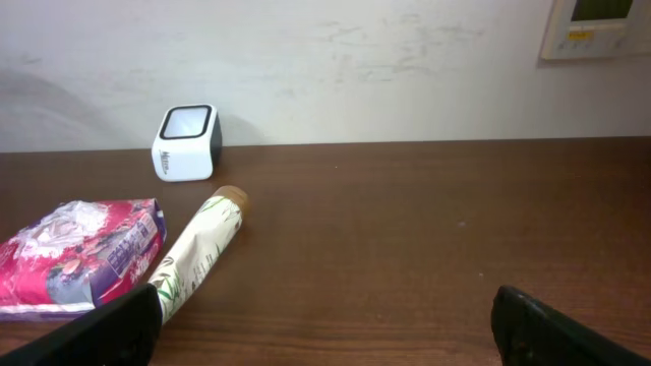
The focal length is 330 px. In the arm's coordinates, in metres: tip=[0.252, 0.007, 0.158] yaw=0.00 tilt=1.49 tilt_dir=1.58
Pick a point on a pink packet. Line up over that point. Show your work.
Pink packet: pixel (75, 259)
Going straight down, the gripper lands: below the picture
Gap right in the picture ≈ -0.220 m
Gap up in the picture ≈ 0.146 m
Picture right, in the arm's axes = (cos(yaw), sin(yaw)) = (cos(0.00), sin(0.00)) = (1.000, 0.000)
Picture up, in the arm's axes = (-sin(yaw), cos(yaw)) = (0.000, 1.000)
Move = gap right · picture right + gap up · picture up = -0.220 · (1.000, 0.000) + 0.146 · (0.000, 1.000) = (-0.220, 0.146) m
Goal = tip + move = (0.252, 0.007) + (-0.220, 0.146) = (0.032, 0.153) m
Distance to move = √((-0.220)² + 0.146²) = 0.264 m
Lined up before moving (within 0.02 m)? 0.264 ≥ 0.02, so no
